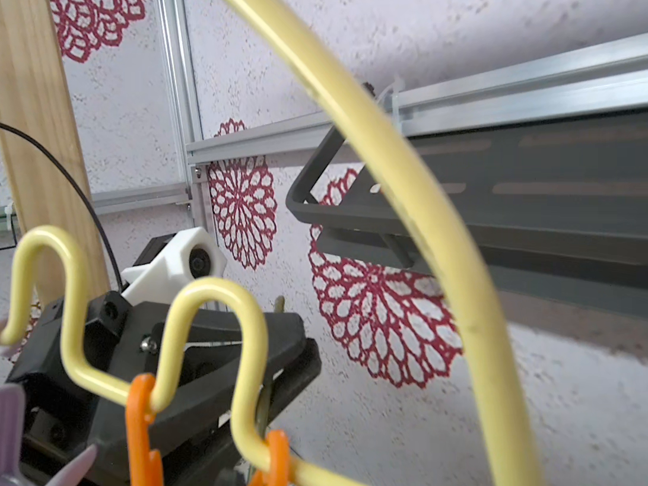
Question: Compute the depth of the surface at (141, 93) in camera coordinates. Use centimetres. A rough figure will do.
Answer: ~61 centimetres

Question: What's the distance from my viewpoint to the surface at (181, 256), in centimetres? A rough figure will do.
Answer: ~22 centimetres

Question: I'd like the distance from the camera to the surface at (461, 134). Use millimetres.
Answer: ~280 millimetres

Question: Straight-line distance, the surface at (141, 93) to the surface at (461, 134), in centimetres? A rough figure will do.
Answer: ~53 centimetres

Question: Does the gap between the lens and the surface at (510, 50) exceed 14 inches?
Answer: no

